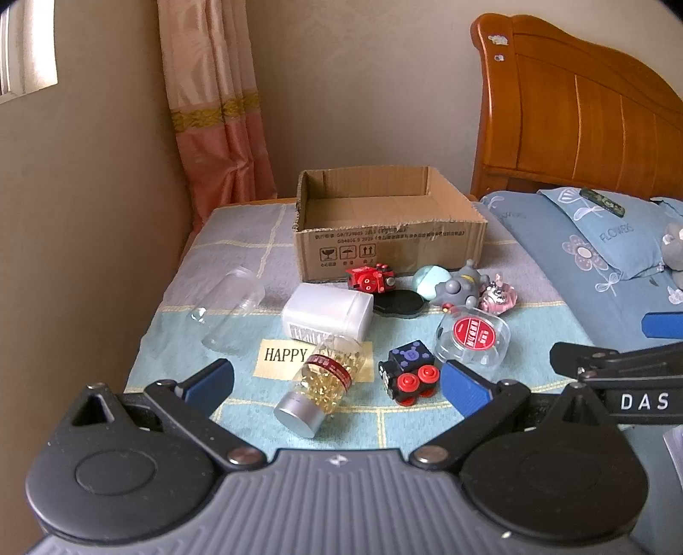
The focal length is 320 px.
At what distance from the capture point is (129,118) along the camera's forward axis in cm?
51.1

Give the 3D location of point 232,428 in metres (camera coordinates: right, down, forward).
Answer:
(-0.096, 0.129, 0.257)

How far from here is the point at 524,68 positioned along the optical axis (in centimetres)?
69.3

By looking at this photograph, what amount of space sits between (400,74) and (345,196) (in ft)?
2.02

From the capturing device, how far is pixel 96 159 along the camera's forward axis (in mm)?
441

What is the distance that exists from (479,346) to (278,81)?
100.6 centimetres

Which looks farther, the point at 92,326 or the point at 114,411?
the point at 92,326

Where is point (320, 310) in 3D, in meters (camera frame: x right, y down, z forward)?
(-0.018, 0.024, 0.319)

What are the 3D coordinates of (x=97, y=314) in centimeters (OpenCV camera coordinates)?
(-45.5, 5.4, 47.4)

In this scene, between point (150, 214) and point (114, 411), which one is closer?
point (114, 411)

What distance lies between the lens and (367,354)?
32.4 centimetres

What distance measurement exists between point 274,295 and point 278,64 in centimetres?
86.5

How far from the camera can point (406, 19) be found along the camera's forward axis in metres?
0.73

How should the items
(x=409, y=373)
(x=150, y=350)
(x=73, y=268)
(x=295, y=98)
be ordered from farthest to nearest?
(x=295, y=98)
(x=73, y=268)
(x=150, y=350)
(x=409, y=373)

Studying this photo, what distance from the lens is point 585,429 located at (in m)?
0.06

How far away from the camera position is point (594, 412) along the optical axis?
6.3 centimetres

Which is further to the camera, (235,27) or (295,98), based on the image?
(295,98)

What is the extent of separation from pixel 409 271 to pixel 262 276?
19.9cm

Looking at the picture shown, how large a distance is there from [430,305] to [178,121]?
28.26 inches

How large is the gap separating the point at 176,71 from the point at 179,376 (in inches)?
27.06

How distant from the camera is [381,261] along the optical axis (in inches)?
15.89

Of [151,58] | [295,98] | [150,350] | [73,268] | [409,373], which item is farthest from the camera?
[295,98]

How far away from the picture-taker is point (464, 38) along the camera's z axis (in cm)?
75.1
